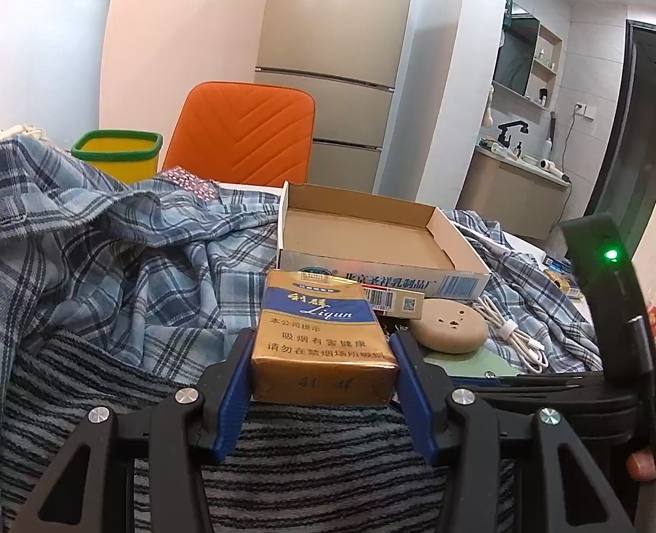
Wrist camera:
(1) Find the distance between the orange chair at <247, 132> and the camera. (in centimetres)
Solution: 65.6
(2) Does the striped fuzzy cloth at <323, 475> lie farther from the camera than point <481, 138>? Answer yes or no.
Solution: no
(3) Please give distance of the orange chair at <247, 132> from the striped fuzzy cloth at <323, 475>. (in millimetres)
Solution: 699
